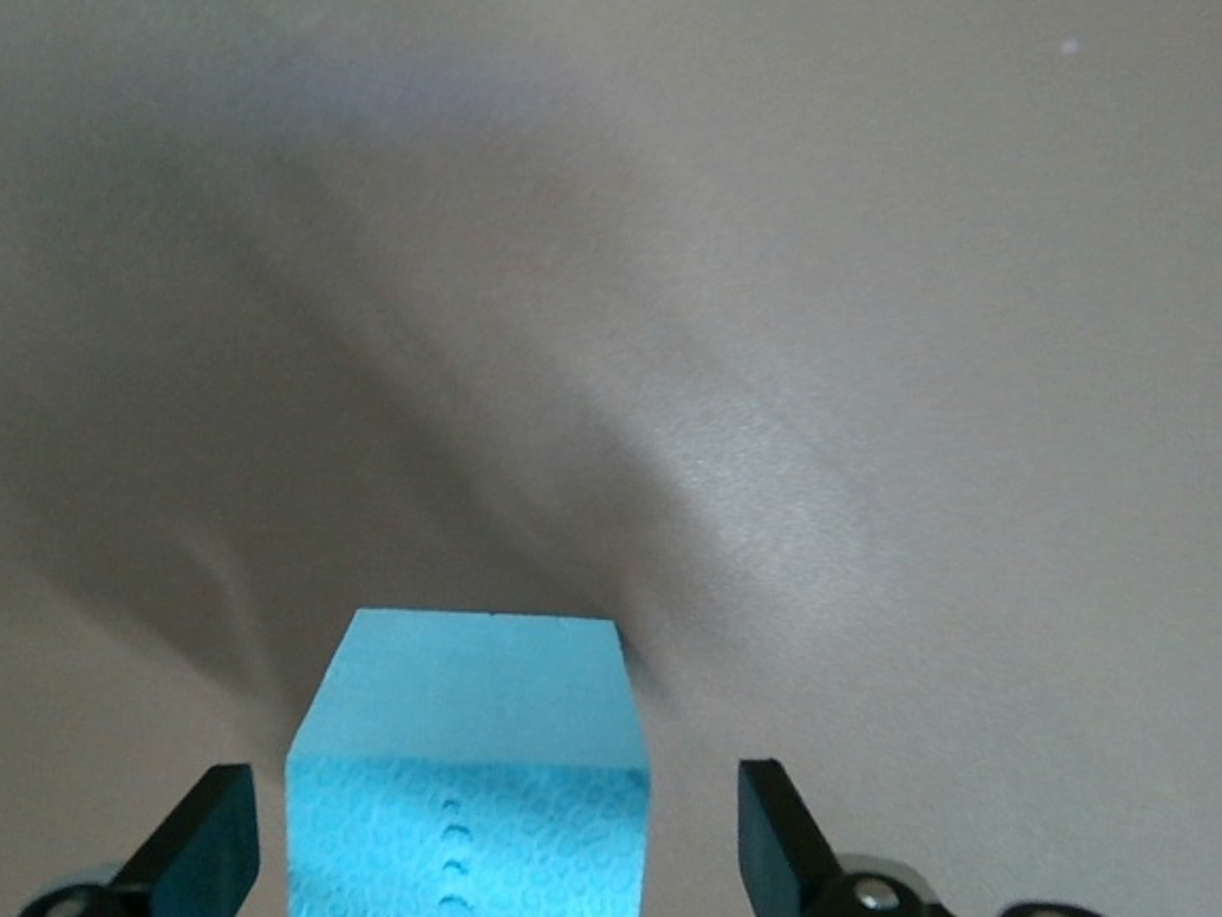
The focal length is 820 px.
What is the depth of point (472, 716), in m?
0.138
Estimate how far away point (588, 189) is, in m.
0.168
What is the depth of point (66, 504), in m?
0.177
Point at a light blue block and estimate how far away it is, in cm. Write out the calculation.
Position in the image: (469, 777)
Edge pixels: (287, 794), (648, 794)
Span in pixels = 648 - 287 = 361 px
Actual span ≈ 5.5 cm
Distance from the camera = focal length * actual span / span in pixels = 820 * 5.5 / 361 = 12.5 cm
